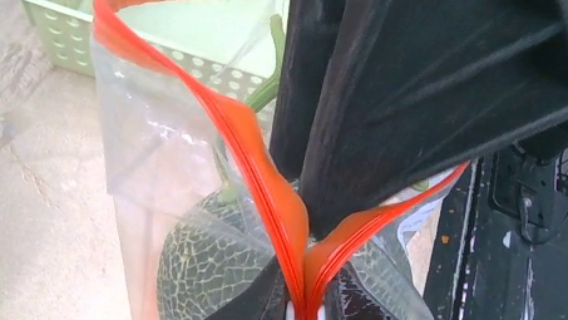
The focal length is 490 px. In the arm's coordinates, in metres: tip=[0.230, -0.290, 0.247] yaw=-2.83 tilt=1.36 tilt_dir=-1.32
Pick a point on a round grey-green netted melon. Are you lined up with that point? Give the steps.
Round grey-green netted melon: at (212, 257)
Going straight down, the gripper lands at: (310, 259)
Gap right in the picture: about -0.027 m
Gap up in the picture: about 0.011 m
Picture right, in the arm's axes = (cos(yaw), sin(yaw)) = (cos(-2.83), sin(-2.83)) = (-0.952, -0.307)
Picture up, in the arm's axes = (-sin(yaw), cos(yaw)) = (0.307, -0.952)
Move = gap right * picture right + gap up * picture up = -0.027 * (-0.952, -0.307) + 0.011 * (0.307, -0.952) = (0.029, -0.002) m
Target = tip + move = (0.230, -0.290) + (0.029, -0.002) = (0.259, -0.292) m
Length of the move = sqrt(0.029^2 + (-0.002)^2) = 0.029 m
Lined up (within 0.02 m)? 0.029 >= 0.02, so no
